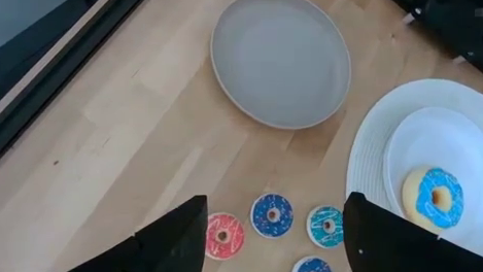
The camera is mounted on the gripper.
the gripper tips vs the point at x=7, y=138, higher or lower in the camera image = lower
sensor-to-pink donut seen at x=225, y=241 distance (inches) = 13.8
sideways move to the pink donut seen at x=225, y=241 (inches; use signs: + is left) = 1.3
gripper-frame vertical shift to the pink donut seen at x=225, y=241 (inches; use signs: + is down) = 6.1
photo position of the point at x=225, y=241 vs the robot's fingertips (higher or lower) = lower
